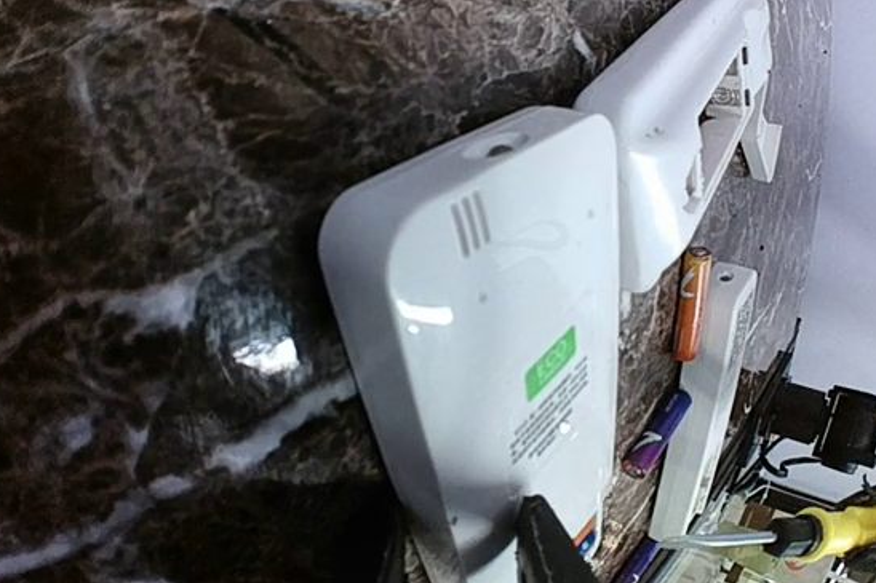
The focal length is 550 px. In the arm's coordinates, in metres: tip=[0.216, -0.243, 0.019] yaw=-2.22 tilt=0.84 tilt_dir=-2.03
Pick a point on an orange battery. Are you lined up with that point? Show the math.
Orange battery: at (696, 269)
Going straight down, the gripper lands at: (462, 520)
Gap right in the picture ≈ 0.127 m
Gap up in the picture ≈ 0.013 m
Picture right, in the arm's axes = (cos(yaw), sin(yaw)) = (cos(-2.22), sin(-2.22)) = (-0.605, -0.797)
Picture up, in the arm's axes = (-sin(yaw), cos(yaw)) = (0.797, -0.605)
Move = gap right × picture right + gap up × picture up = 0.127 × (-0.605, -0.797) + 0.013 × (0.797, -0.605) = (-0.066, -0.109) m
New position = tip + move = (0.216, -0.243) + (-0.066, -0.109) = (0.150, -0.352) m
Distance to move = √((-0.066)² + (-0.109)²) = 0.127 m
Lined up (within 0.02 m)? 0.127 ≥ 0.02, so no
